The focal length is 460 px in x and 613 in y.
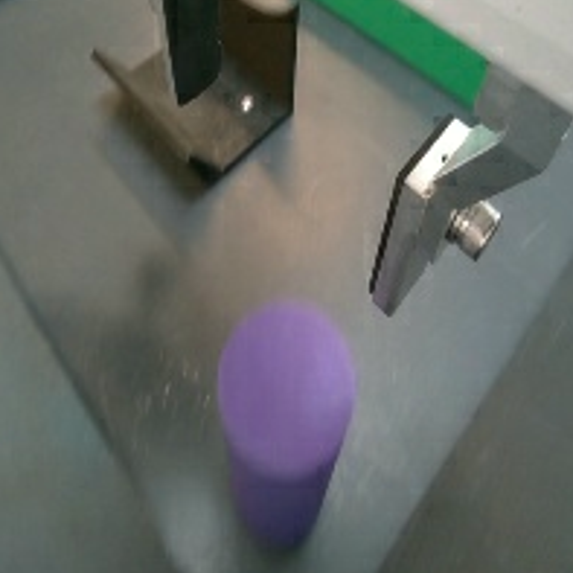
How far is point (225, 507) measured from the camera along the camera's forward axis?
24.3 cm

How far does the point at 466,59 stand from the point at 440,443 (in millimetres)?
236

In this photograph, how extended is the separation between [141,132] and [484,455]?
0.954 feet

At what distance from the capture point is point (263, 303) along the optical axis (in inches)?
11.58

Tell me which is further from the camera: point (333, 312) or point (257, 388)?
point (333, 312)

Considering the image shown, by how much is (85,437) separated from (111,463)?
0.017 m

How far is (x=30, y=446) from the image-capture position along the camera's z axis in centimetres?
21.3

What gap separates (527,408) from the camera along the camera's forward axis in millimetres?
244

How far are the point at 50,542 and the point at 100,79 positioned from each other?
11.45 inches

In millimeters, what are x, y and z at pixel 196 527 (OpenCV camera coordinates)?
(-47, 94, 238)

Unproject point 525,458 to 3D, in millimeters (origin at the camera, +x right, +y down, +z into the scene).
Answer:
(113, 61, 224)

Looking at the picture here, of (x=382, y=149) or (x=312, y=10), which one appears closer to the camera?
(x=382, y=149)

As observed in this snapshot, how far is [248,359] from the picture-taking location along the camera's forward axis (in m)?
0.169

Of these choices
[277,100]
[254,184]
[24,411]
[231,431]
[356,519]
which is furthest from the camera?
[277,100]

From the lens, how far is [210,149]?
1.111 ft

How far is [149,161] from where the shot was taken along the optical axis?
34.0cm

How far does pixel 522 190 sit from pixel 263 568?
10.65 inches

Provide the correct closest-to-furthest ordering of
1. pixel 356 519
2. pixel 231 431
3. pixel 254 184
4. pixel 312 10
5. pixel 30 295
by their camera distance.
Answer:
pixel 231 431 → pixel 356 519 → pixel 30 295 → pixel 254 184 → pixel 312 10

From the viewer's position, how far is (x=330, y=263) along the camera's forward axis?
309 millimetres

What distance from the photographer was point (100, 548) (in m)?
0.202

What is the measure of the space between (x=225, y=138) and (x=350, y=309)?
0.139m

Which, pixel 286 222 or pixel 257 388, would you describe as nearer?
pixel 257 388

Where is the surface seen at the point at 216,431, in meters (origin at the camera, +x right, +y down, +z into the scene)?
(-0.040, 0.062, 0.259)
